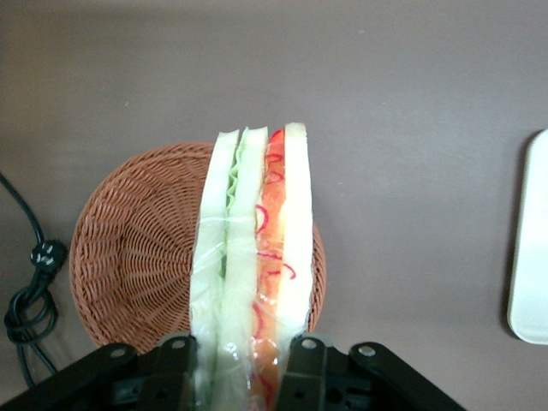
Input: How far does the surface at [393, 318] sit from the surface at [49, 318]?
A) 45.2 cm B) 21.1 cm
Output: A
Input: How far is the surface at [533, 194] from me, looking through this camera?
A) 26.0 cm B) 16.8 cm C) 40.2 cm D) 62.2 cm
Output: C
Input: Any idea how far the surface at [393, 201] is from the surface at [533, 194]?
A) 5.6 cm B) 16.9 cm C) 9.7 cm D) 3.2 cm
Output: B
Input: Range to the surface at [393, 201]?
A) 41.2 cm B) 24.5 cm
Output: A
